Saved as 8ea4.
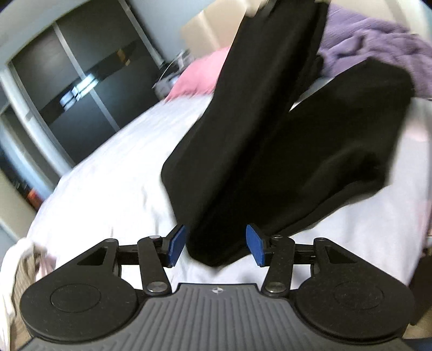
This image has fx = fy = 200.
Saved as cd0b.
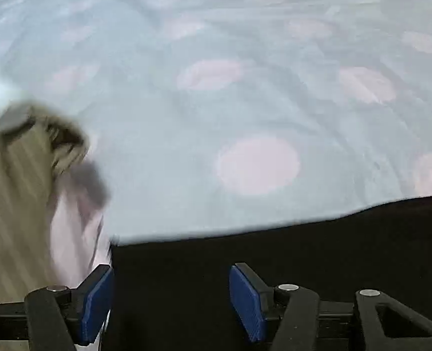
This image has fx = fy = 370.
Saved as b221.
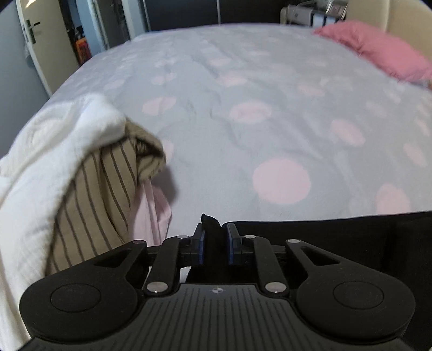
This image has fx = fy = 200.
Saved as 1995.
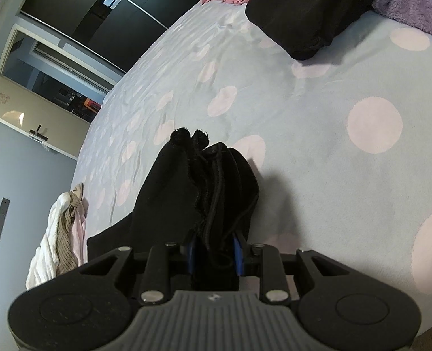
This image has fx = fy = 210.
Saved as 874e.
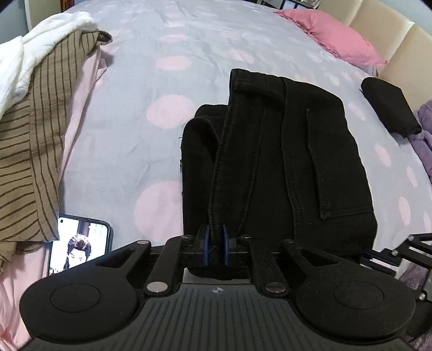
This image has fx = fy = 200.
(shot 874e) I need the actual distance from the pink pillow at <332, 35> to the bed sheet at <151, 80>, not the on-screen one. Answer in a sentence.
From the pink pillow at <332, 35> to the bed sheet at <151, 80> it is 102 centimeters.

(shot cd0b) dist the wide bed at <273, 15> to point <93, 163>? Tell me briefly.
Straight-line distance, the wide bed at <273, 15> to point <93, 163>: 36 centimeters.

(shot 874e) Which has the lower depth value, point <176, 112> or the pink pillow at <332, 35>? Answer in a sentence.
Depth-wise, of point <176, 112> and the pink pillow at <332, 35>, the nearer is point <176, 112>.

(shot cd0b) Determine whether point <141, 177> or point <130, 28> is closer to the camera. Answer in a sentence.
Between point <141, 177> and point <130, 28>, the one closer to the camera is point <141, 177>.

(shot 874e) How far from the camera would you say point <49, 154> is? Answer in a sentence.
The distance between the lens and point <49, 154> is 18 centimeters.

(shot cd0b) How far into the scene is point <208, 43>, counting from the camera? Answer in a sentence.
The z-distance from the camera to point <208, 43> is 47 centimeters.

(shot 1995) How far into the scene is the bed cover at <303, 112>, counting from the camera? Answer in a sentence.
Relative to the camera, the bed cover at <303, 112> sits at a depth of 25 centimeters.

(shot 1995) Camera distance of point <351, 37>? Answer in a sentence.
The camera is separated from point <351, 37> by 23 centimeters.

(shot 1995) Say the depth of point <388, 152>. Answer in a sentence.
Point <388, 152> appears at a camera distance of 16 centimeters.

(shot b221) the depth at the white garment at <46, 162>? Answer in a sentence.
The range from the camera to the white garment at <46, 162> is 12 centimeters.

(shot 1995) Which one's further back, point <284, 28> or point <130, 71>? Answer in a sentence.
Of point <284, 28> and point <130, 71>, the one sitting further away is point <130, 71>.

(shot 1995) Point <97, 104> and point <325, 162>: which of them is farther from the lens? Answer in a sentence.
Seen from the camera, of point <97, 104> and point <325, 162> the further one is point <97, 104>.

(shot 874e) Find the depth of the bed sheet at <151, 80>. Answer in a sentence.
From the lens, the bed sheet at <151, 80> is about 31 centimeters away.

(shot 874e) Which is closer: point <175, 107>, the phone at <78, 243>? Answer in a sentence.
Comparing how far point <175, 107> and the phone at <78, 243> are from the camera, the nearer is the phone at <78, 243>.

